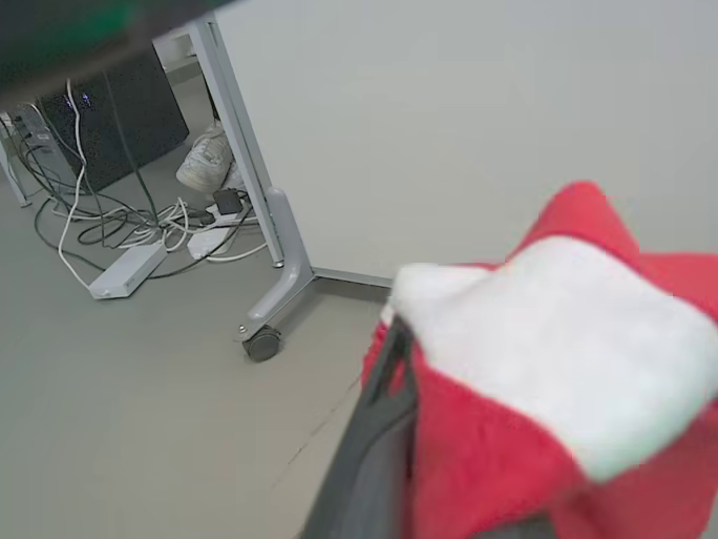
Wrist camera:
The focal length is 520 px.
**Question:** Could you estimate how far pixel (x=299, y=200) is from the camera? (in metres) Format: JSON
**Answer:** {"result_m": 0.911}

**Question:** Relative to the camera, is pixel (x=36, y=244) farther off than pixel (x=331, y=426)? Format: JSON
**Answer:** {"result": true}

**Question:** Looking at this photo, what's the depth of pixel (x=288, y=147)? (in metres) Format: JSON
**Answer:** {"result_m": 0.857}

